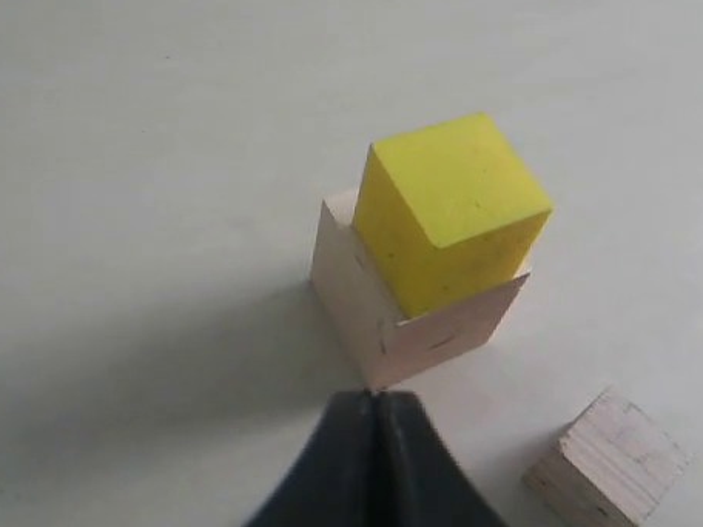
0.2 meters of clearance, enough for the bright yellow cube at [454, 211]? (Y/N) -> Y
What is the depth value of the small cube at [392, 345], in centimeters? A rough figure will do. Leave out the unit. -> 37
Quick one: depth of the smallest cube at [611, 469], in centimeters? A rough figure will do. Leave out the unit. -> 36
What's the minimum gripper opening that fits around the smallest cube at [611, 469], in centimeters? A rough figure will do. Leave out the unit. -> 7
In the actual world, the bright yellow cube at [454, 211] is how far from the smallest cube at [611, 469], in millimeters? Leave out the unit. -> 148
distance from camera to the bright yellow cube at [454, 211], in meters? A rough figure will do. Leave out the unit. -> 0.31
